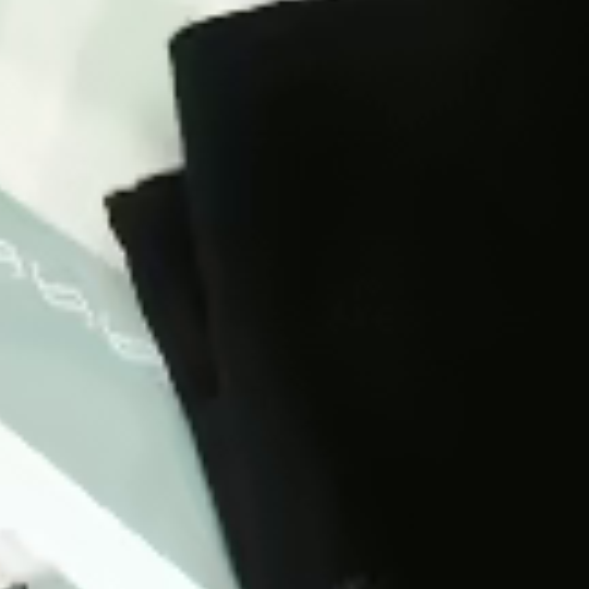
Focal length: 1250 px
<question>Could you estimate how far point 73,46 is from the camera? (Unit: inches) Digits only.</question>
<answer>15.7</answer>
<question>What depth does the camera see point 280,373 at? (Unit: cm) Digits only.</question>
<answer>34.0</answer>
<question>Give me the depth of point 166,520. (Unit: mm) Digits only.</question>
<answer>385</answer>
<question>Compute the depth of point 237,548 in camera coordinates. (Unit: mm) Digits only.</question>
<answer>364</answer>
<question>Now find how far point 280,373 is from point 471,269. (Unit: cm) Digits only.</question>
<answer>5.9</answer>
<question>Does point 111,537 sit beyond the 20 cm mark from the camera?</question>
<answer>yes</answer>
